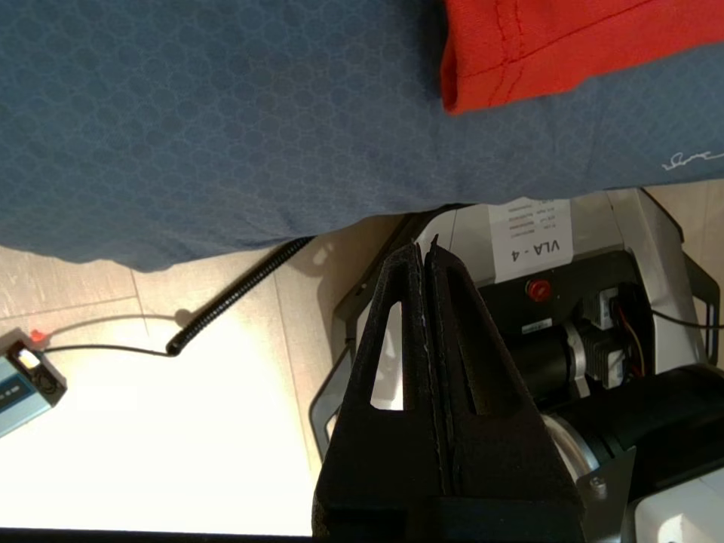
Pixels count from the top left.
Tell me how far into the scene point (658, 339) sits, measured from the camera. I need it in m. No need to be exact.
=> 0.63 m.
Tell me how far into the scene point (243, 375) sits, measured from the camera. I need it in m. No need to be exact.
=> 0.80 m.
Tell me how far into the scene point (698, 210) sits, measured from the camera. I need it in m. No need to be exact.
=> 0.88 m.
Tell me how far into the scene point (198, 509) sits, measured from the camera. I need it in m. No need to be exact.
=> 0.86 m.
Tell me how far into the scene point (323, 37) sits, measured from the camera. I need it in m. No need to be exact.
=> 0.16 m.
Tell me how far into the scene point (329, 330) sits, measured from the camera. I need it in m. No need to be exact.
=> 0.81 m.
